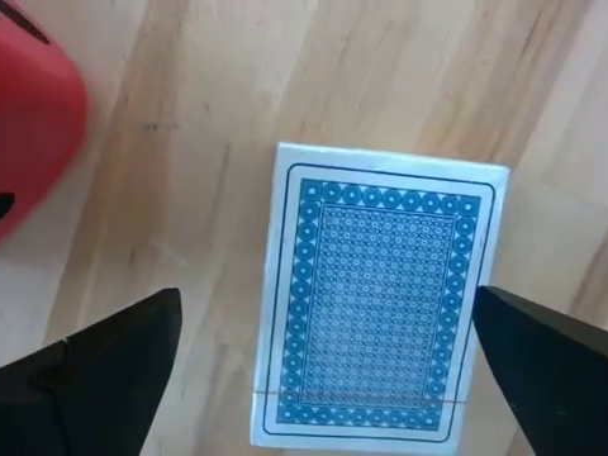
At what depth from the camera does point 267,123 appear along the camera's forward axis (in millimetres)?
127

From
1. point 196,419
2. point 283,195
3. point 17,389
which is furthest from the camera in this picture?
point 196,419

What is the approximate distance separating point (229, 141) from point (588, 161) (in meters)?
0.119

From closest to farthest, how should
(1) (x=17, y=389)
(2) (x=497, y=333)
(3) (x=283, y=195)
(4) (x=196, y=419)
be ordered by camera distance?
(1) (x=17, y=389), (2) (x=497, y=333), (3) (x=283, y=195), (4) (x=196, y=419)

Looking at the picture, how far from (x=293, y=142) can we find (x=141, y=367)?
0.078 meters

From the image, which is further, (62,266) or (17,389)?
(62,266)

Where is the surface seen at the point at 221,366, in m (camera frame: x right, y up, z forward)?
(-0.029, -0.048, 0.139)

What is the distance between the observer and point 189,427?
0.142 metres

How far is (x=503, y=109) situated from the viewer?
13.3 centimetres

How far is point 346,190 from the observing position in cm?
11.9

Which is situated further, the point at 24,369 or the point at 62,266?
the point at 62,266

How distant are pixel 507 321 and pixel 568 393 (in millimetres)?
19

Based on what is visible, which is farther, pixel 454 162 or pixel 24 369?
pixel 454 162

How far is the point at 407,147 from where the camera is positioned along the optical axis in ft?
0.435

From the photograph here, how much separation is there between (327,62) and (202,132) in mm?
44

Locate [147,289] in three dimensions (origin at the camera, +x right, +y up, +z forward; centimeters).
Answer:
(-5.1, -2.0, 13.2)

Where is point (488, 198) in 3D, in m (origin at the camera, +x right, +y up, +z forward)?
(0.055, 0.009, 0.125)

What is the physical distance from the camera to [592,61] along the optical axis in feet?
0.437

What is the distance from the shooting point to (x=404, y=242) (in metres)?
0.123

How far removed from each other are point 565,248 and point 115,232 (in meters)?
0.151

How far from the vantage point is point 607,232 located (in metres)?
0.144

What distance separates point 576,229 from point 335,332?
3.62 inches

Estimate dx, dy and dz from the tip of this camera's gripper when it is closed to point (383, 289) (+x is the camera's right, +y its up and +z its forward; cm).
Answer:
(1.7, 0.1, 1.5)

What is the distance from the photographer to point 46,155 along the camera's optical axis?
105mm

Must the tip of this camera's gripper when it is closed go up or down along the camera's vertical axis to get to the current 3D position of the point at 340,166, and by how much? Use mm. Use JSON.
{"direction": "up", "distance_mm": 38}

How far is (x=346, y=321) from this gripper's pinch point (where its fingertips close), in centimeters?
1.9

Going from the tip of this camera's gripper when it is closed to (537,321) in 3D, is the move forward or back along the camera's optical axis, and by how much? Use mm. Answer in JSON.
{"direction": "back", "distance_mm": 25}
